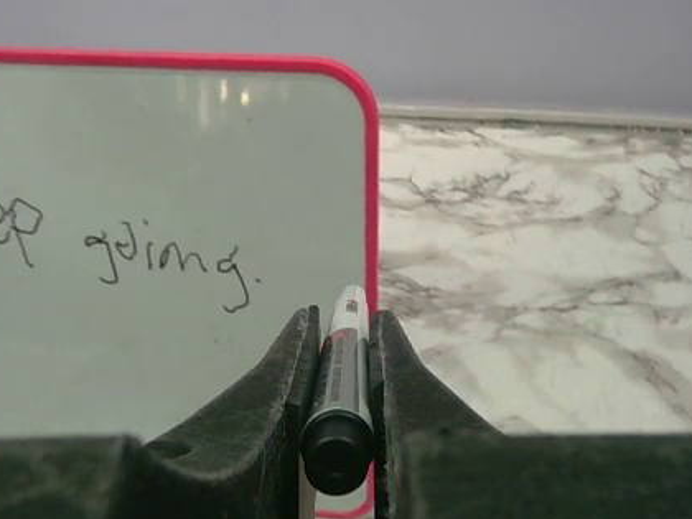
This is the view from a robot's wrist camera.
What's the camera-distance offset of pixel [664, 348] beyond pixel [102, 363]? Tell me briefly.
114 mm, approximately.
What's the camera-distance offset of pixel [261, 12] beyond pixel [424, 407]? Tell me briefly.
577 mm, approximately.
What's the camera-distance offset of pixel [531, 308] beyond pixel [193, 402]? Tell me briefly.
146 mm, approximately.
I'd like the distance from the camera to pixel [201, 183]. Tell me briefly.
Close to 296 mm.
Give the 3D distance separating pixel [102, 363] and pixel [201, 183]. Tell me briefly.
That's roughly 133 mm.
Can you measure pixel [531, 308] to pixel [193, 402]? Tell me briefly.
Just about 279 mm.
Now find how far pixel [261, 12] is from pixel [424, 407]. Tell me briefly.
I get 647 mm.
